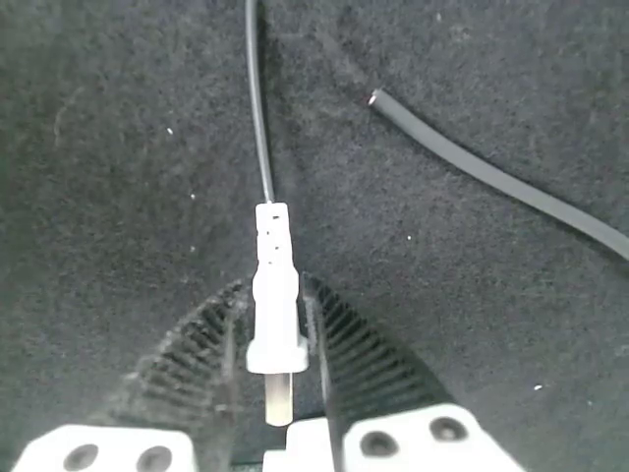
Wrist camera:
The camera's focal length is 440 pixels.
How much is the distance from pixel <408, 184> to the white two-prong plug @ <274, 296>?
=> 4.7 centimeters
Tell me the distance from the viewpoint to the white two-prong plug @ <274, 296>.
=> 11.8 centimeters
How far is pixel <331, 206> from where the picture was taken?
=> 12.3 centimeters
Which is closer to the camera if you compare pixel <71, 447> and pixel <19, 299>?
=> Pixel <71, 447>
Depth estimate for pixel <436, 83>, please.
=> 11.2 centimeters
